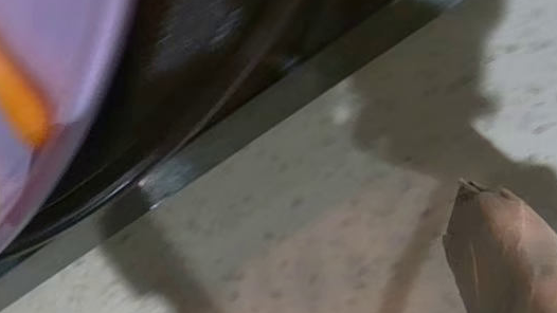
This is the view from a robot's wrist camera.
**how far away is pixel (543, 75) from the camera in this shot
A: 185 mm B: 392 mm**
A

**What's the camera depth reading for pixel (148, 87)?
A: 152 mm B: 253 mm**
A

**Is pixel (493, 146) more in the foreground than pixel (171, 102)?
A: No B: Yes**
A

**Can you see whether pixel (285, 40) or pixel (481, 10) is farther from the camera?
A: pixel (481, 10) B: pixel (285, 40)**
A

**Along the viewing direction, how far away is pixel (229, 117)?
A: 23 mm B: 82 mm C: 154 mm D: 44 mm**
C

**Calculate the distance from pixel (148, 87) to pixel (229, 117).**
19 mm.

**How distant is pixel (285, 40) from pixel (171, 102)?
A: 54 mm B: 106 mm C: 28 mm D: 14 mm**
C

